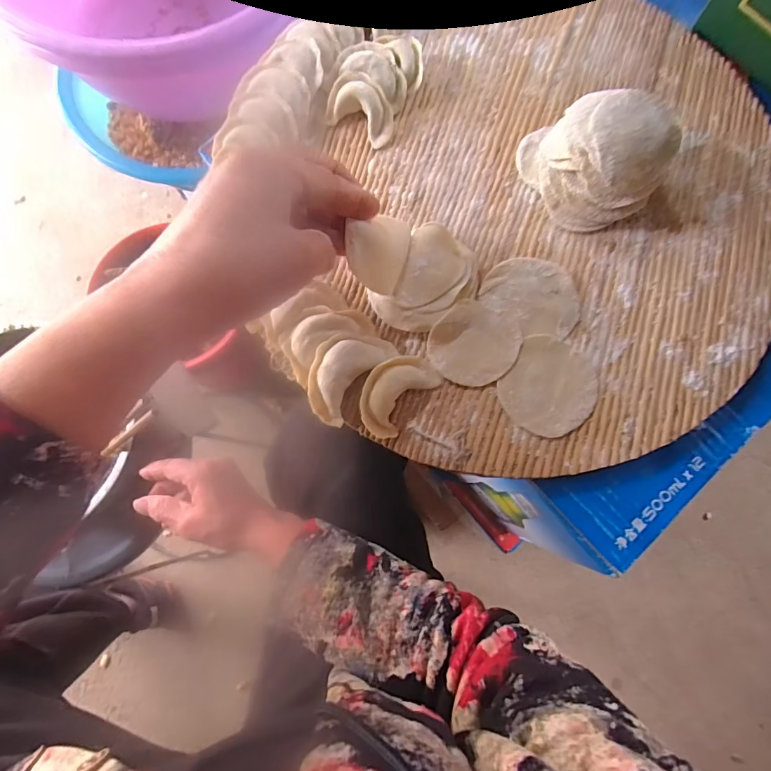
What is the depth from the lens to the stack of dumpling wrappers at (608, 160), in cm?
28.6
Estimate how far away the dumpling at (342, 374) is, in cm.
27.3
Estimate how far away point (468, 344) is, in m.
0.278
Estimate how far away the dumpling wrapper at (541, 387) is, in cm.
27.5
